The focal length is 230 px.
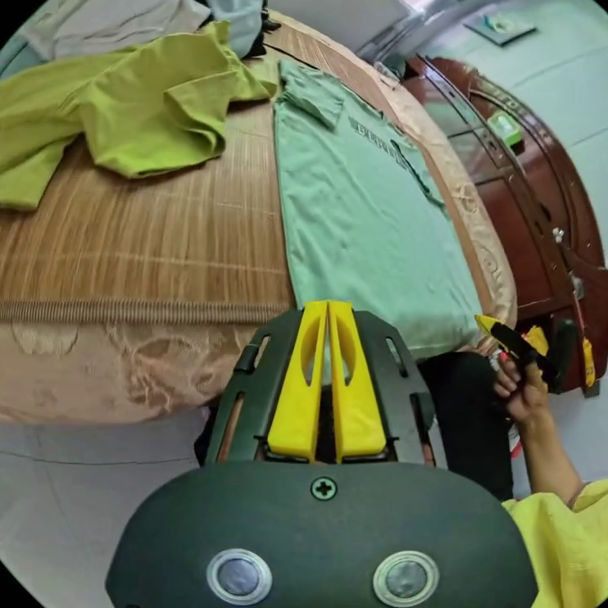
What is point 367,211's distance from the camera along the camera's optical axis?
0.405 m

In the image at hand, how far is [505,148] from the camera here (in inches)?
32.62

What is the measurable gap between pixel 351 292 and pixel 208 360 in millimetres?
197

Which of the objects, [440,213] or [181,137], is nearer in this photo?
[181,137]

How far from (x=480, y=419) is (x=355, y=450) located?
0.578m

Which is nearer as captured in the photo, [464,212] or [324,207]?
[324,207]

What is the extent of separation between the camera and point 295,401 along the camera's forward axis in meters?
0.073

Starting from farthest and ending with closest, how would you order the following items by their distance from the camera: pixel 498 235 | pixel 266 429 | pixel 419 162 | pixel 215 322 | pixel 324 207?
pixel 498 235
pixel 419 162
pixel 324 207
pixel 215 322
pixel 266 429

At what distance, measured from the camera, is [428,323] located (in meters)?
0.412

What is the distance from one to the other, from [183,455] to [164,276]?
747 millimetres

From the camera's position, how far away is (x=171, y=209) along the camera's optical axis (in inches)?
8.30

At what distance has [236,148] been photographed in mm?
286

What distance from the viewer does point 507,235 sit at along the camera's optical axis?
33.24 inches

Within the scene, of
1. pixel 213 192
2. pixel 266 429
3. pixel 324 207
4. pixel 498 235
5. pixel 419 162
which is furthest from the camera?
pixel 498 235

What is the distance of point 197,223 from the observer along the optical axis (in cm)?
22.3

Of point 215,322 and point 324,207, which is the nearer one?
point 215,322

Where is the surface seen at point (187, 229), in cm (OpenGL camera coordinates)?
(-12.1, 7.6, -21.5)

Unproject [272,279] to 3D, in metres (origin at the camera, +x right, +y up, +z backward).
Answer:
(-0.035, 0.026, -0.251)

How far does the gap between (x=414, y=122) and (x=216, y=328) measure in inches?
61.78

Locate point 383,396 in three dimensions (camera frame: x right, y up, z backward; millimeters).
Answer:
(27, -31, -72)

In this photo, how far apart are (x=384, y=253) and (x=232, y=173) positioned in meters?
0.280

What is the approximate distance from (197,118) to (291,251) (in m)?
0.229

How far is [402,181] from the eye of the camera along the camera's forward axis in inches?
22.60
